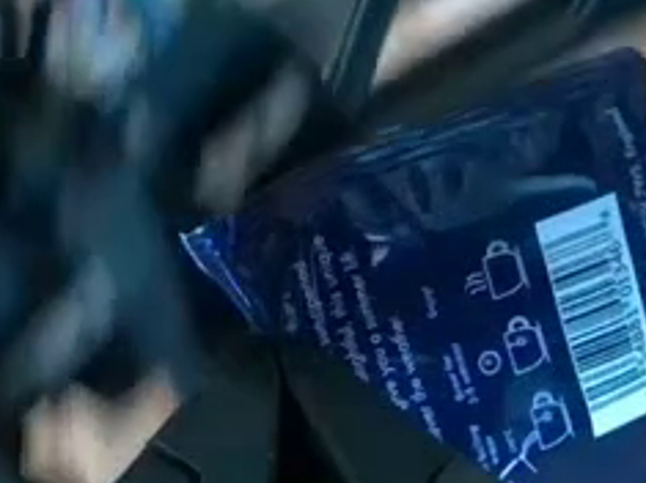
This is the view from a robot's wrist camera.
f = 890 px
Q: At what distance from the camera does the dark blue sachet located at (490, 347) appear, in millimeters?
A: 120mm
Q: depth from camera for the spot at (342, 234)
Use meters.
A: 0.109m
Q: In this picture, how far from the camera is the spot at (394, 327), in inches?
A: 4.5in
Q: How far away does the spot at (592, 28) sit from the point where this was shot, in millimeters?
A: 568mm
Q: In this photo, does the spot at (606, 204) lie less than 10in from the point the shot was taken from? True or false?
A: True
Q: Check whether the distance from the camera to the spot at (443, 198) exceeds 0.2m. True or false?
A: False
